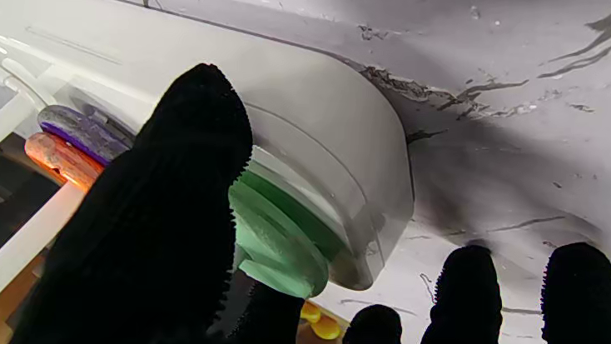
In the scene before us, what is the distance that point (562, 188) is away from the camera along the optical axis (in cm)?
10.7

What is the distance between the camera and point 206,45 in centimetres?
13.2

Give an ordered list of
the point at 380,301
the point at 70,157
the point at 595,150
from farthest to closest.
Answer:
the point at 380,301 > the point at 70,157 > the point at 595,150

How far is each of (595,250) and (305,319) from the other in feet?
1.959

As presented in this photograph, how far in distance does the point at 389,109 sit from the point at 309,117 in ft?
0.074

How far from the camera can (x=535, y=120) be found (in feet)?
0.314

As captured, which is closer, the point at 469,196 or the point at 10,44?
the point at 469,196

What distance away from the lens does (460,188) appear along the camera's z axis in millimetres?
133

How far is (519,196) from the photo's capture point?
119 millimetres

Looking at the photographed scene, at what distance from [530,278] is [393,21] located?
103 mm

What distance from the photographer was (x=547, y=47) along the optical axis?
0.081m

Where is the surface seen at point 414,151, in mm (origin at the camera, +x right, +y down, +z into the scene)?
(32, -6, 132)

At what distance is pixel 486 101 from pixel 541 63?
0.056 ft

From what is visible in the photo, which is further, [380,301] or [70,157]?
[380,301]

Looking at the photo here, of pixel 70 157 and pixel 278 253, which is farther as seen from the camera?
pixel 70 157

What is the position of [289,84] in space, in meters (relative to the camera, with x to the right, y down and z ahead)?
(-0.004, -0.022, 0.113)

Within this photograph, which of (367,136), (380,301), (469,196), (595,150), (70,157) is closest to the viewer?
(595,150)

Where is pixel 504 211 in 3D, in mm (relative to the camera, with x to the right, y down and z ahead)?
(58, 12, 129)

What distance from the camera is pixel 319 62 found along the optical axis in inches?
4.56

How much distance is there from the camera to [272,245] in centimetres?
12.4

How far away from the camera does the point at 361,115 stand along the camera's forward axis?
0.112 m

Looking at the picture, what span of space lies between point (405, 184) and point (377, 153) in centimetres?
1.8

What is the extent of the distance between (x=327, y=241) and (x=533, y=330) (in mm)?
118
